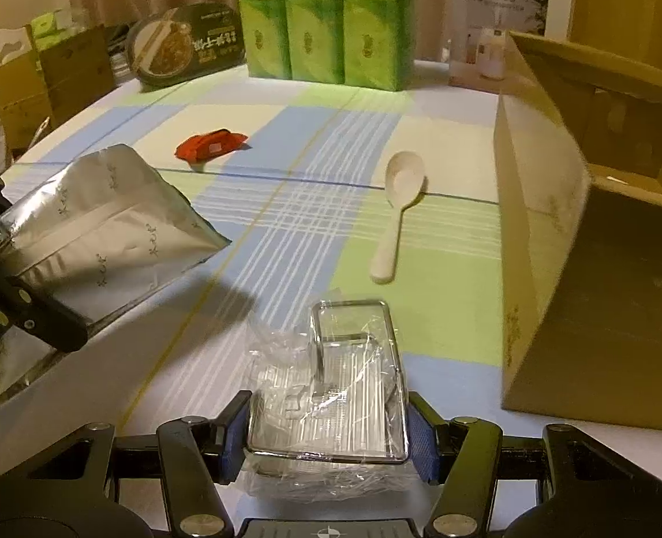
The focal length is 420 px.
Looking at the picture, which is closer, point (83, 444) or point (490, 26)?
point (83, 444)

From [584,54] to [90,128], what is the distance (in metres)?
0.62

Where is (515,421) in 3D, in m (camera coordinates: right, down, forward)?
(0.093, 0.075, 0.193)

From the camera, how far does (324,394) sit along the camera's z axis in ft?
0.45

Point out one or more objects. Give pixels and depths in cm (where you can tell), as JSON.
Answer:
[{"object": "round instant-noodle bowl", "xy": [188, 43], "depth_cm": 61.3}, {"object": "red wrapped packet", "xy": [212, 145], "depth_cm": 40.8}, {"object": "white spoon", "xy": [399, 210], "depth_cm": 33.3}, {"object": "white product carton", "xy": [494, 25], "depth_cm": 49.7}, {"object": "open cardboard box", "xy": [635, 291], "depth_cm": 13.3}, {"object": "clear plastic box", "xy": [329, 395]}]

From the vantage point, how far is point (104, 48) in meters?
1.21

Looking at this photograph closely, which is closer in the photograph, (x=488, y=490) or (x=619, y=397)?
(x=488, y=490)

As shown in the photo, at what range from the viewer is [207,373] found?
22.2 cm

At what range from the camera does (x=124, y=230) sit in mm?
184

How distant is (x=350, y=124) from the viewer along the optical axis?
471mm

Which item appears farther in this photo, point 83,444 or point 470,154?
point 470,154

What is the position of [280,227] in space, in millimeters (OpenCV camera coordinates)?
(-38, -31, 323)

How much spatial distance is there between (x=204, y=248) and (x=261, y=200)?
14.8cm

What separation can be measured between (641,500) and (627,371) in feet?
0.44

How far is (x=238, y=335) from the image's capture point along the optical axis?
0.24 metres

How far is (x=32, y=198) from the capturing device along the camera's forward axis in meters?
0.16

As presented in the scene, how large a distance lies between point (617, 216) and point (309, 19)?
54.0cm

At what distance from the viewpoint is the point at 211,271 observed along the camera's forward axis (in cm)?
28.8
